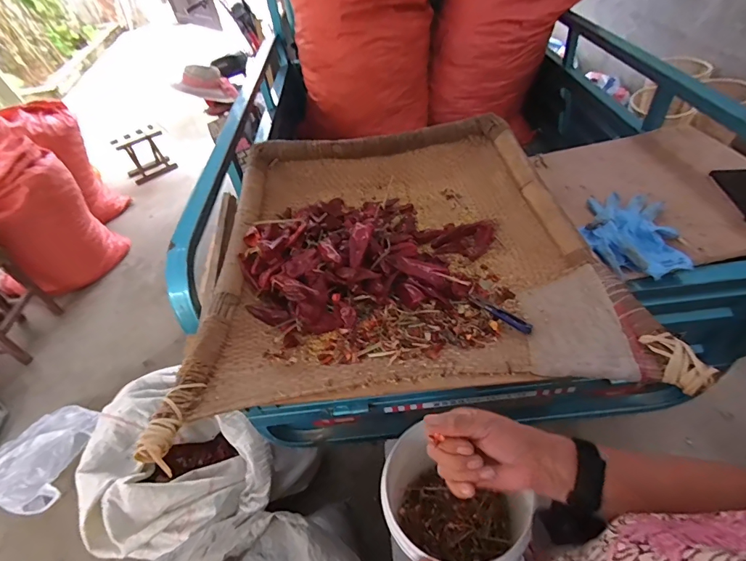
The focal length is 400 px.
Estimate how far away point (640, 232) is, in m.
0.74
